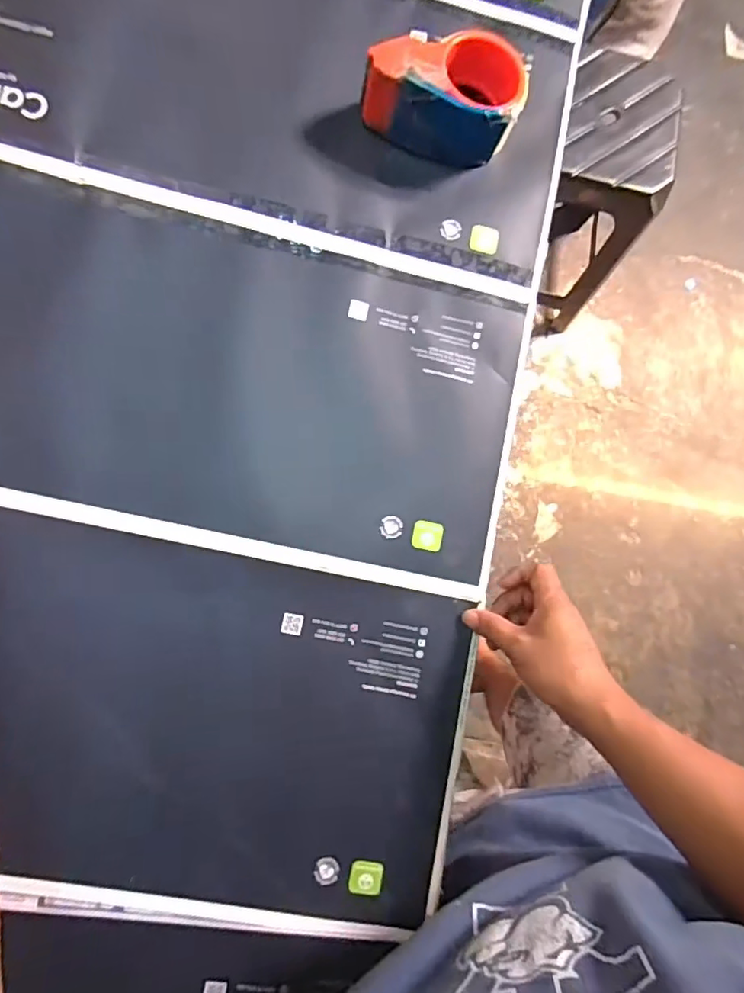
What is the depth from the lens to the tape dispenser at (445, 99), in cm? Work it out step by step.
Edge pixels: (361, 98), (527, 98)
True span across the line of sight ≈ 15.0 cm
Span in the image = 527 − 361 = 166 px
Focal length ≈ 550 px
Depth = focal length × true span / span in the image = 550 × 15.0 / 166 = 49.7 cm
